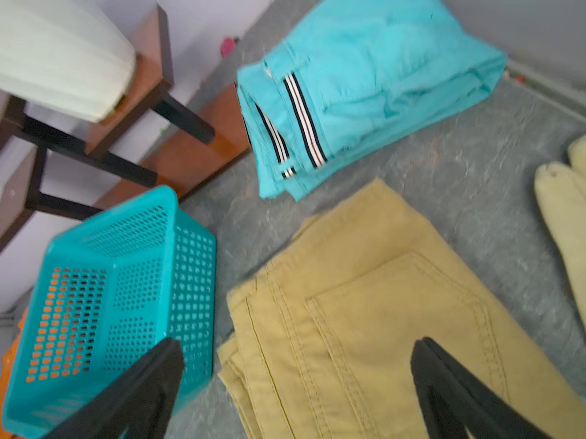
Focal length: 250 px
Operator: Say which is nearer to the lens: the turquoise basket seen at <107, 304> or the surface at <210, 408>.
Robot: It's the surface at <210, 408>.
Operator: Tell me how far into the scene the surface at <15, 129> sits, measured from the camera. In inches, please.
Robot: It's roughly 11.2 inches from the lens.
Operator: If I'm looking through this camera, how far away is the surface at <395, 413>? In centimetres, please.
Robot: I'd say 20.0 centimetres.
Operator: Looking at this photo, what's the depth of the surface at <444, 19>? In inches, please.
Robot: About 10.3 inches from the camera.
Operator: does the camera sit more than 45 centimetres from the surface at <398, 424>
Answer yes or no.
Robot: No
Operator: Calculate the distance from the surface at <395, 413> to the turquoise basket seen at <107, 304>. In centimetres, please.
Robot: It comes to 50.4 centimetres.
